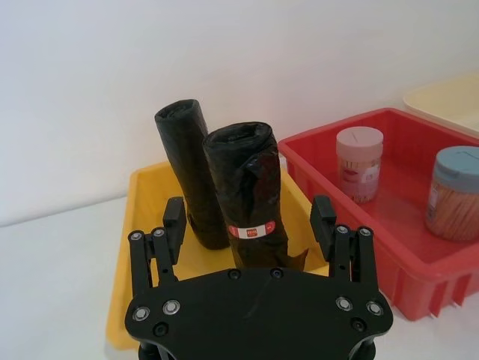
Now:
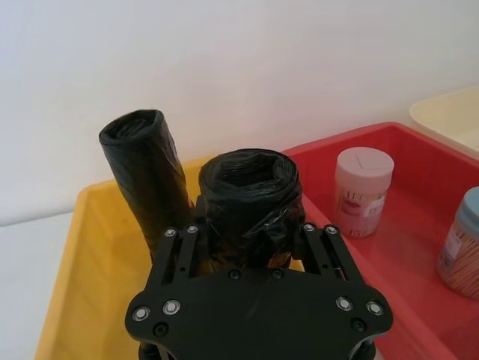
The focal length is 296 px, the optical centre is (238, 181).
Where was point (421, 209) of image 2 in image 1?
[416, 179]
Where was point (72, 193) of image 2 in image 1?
[119, 180]
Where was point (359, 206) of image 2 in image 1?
[356, 173]
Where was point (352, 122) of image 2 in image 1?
[355, 112]
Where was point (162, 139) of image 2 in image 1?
[198, 118]
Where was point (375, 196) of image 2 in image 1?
[369, 164]
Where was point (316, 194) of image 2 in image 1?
[325, 173]
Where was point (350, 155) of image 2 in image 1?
[347, 132]
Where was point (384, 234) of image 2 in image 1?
[382, 200]
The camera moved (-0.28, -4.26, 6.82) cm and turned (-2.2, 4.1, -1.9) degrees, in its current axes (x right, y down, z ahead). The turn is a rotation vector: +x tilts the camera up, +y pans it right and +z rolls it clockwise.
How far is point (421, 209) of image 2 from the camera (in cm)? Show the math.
Same point in image 1: (416, 179)
Lens distortion: small
With the camera's turn undone = (416, 179) rotated by (2.2, -4.1, 1.9) degrees = (389, 173)
Disparity in y = 173 - 209 = -36 px
Pixels from centre = 173 - 181 = -8 px
Depth = (focal length * move down - pixels from centre * move ahead) / disparity = (296 * (-4.26) - (-8) * 6.82) / (-36) = (-1260.96 - (-54.56)) / (-36) = -1206.4 / (-36) = 33.5 cm
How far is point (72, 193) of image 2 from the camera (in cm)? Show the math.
Same point in image 1: (119, 180)
Lens distortion: small
With the camera's turn undone = (119, 180) rotated by (2.2, -4.1, 1.9) degrees = (94, 164)
Disparity in y = 164 - 193 = -29 px
Pixels from centre = 164 - 181 = -17 px
Depth = (focal length * move down - pixels from centre * move ahead) / disparity = (296 * (-4.26) - (-17) * 6.82) / (-29) = (-1260.96 - (-115.94)) / (-29) = -1145.02 / (-29) = 39.5 cm
